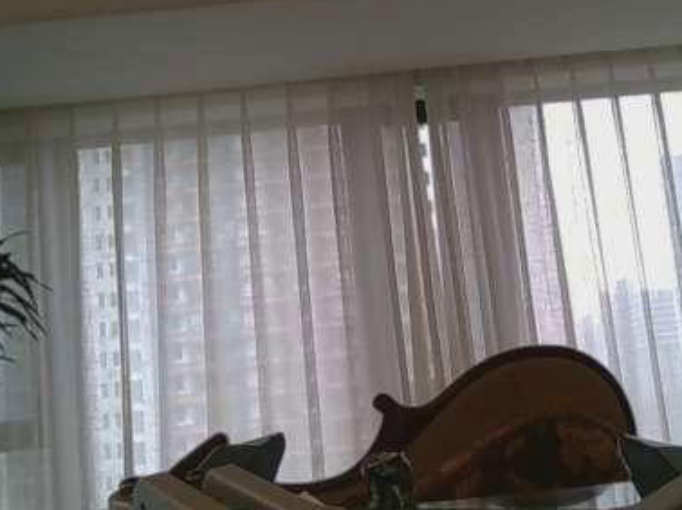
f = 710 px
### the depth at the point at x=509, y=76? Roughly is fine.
Around 3.1 meters.

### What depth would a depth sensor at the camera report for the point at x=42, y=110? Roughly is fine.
Around 3.3 meters.

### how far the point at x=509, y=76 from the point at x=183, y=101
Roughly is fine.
Around 1.4 meters.

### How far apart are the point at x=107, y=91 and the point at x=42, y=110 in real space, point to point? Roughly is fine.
Around 0.5 meters.

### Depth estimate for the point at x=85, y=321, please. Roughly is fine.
Around 3.1 meters.

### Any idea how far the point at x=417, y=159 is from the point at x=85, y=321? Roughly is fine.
Around 1.6 meters.

